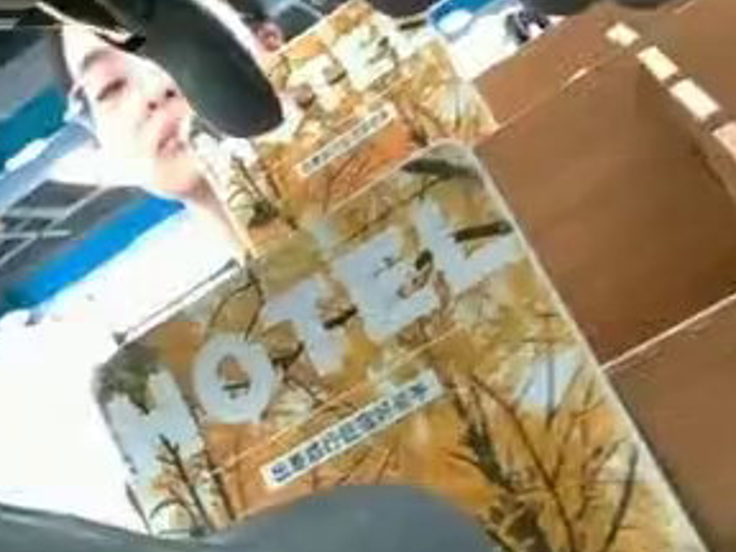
(1) does the point at x=410, y=190 sit closer to the lens than the point at x=397, y=88 does
A: Yes
B: No
Solution: A: Yes
(2) If I'm looking through this camera, how far away is the point at x=632, y=116?
A: 7.8 inches
B: 31.3 inches
C: 3.9 inches
D: 15.7 inches
Solution: A: 7.8 inches
(3) Is the gap between the camera and the point at x=489, y=254 smaller than 10 inches?
A: Yes
B: No
Solution: A: Yes
